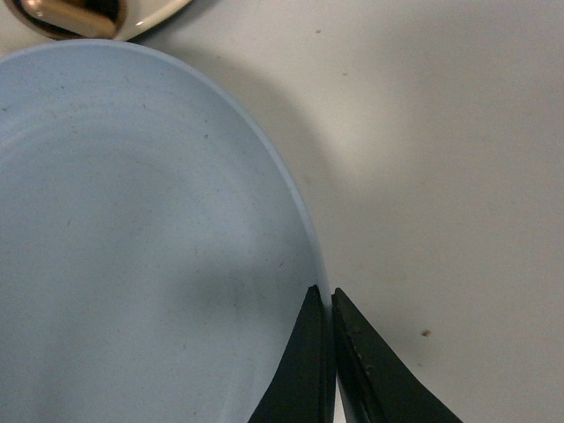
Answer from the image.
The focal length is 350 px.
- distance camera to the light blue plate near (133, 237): 13.8 cm.
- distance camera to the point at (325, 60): 15.7 cm.
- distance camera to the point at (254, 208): 12.3 cm.
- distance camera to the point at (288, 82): 15.8 cm.
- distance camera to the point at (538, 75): 13.9 cm.
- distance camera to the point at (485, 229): 13.3 cm.
